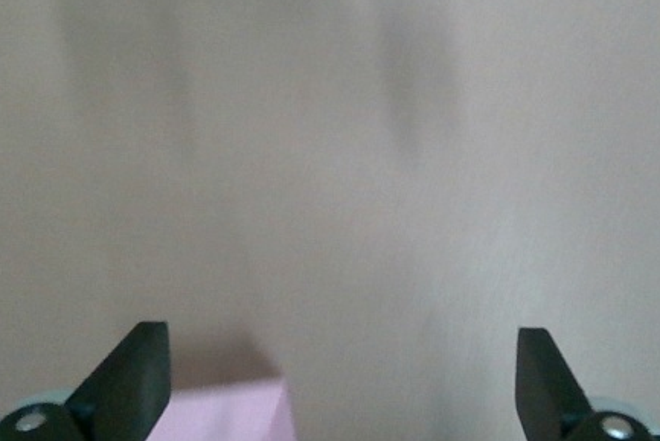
Are my jaws positioned on the left of the pale pink block at pixel (221, 440)? Return a boolean.
=> false
Retreating from the pale pink block at pixel (221, 440): gripper down or up in the image?
=> up
Moving the gripper 20 cm ahead, are its fingertips carried past the pale pink block at pixel (221, 440)? Return a boolean.
=> true
